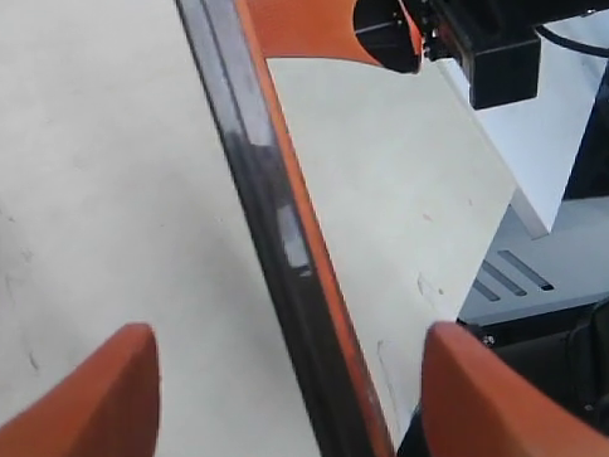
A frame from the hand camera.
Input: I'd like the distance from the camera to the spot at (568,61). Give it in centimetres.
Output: 133.5 cm
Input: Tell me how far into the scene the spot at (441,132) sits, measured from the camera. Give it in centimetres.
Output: 75.3 cm
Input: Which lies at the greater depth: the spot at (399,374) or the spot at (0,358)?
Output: the spot at (399,374)
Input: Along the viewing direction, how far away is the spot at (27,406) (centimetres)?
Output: 29.6 cm
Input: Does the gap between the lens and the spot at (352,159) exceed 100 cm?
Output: no
